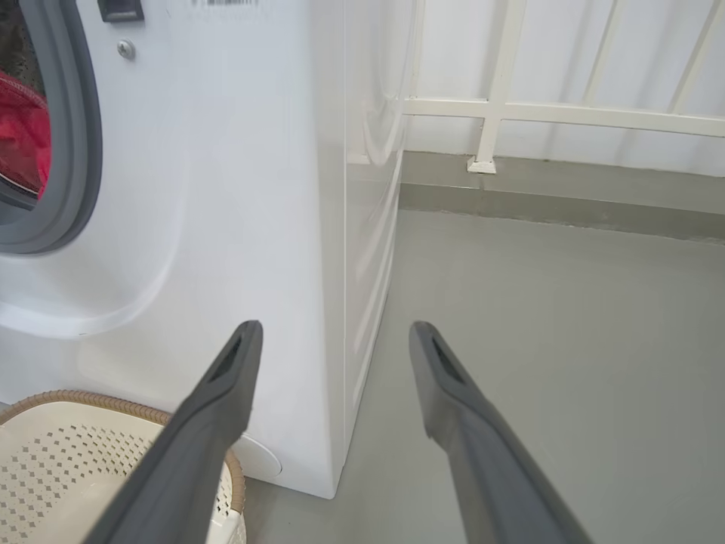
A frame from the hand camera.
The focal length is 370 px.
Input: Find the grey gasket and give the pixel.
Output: (83, 150)
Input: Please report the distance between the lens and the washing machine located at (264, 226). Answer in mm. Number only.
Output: 178
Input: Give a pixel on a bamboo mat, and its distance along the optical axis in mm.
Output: not visible
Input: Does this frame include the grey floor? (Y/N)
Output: Y
